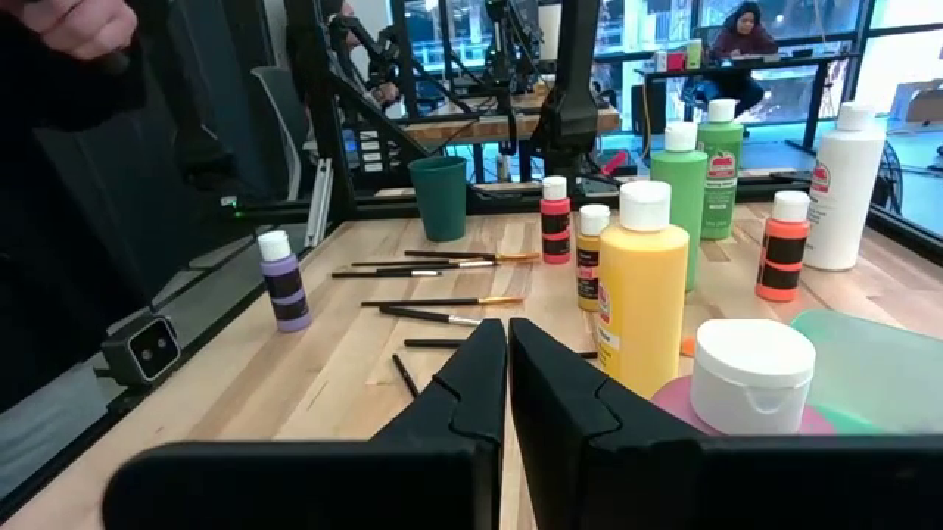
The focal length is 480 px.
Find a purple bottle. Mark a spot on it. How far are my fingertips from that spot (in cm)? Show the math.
Where the fingertips would meet: at (516, 345), depth ~ 10.9 cm
Purple bottle: at (280, 262), depth ~ 45.7 cm
Forward = object depth - fingertip depth = 45.7 - 10.9 = 34.8 cm
Right of the fingertips ~ -19.1 cm
Down from the fingertips ~ -2.0 cm
Straight-line distance = sqrt(forward**2 + right**2 + down**2) = sqrt(34.8**2 + (-19.1)**2 + (-2.0)**2) = 39.7 cm
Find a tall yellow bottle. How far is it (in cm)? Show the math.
Position in the image: (643, 243)
Edges: (600, 285), (684, 292)
Size in the image = sqrt((684 - 600)**2 + (292 - 285)**2) = 84 px
True size ~ 4.6 cm
Distance = focal length * true size / size in the image = 480 * 4.6 / 84 = 26.3 cm
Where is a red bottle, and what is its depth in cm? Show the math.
Position in the image: (554, 205)
Edges: (553, 177), (557, 262)
Size in the image = sqrt((557 - 553)**2 + (262 - 177)**2) = 85 px
True size ~ 10.1 cm
Distance = focal length * true size / size in the image = 480 * 10.1 / 85 = 57.0 cm
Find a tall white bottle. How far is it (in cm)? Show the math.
Position in the image: (852, 145)
Edges: (823, 268), (861, 103)
Size in the image = sqrt((861 - 823)**2 + (268 - 103)**2) = 169 px
True size ~ 16.1 cm
Distance = focal length * true size / size in the image = 480 * 16.1 / 169 = 45.7 cm
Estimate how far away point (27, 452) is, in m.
0.35
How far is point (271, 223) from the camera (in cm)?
85.0
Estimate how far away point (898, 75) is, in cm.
357.0
